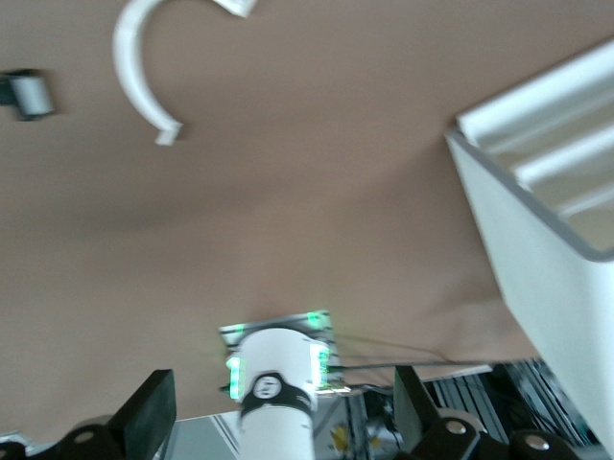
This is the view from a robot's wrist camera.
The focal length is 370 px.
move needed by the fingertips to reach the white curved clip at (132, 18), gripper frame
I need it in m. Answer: 0.173 left / 0.265 up / 0.240 forward
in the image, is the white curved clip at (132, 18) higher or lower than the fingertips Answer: higher
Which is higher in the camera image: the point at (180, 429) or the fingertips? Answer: the fingertips
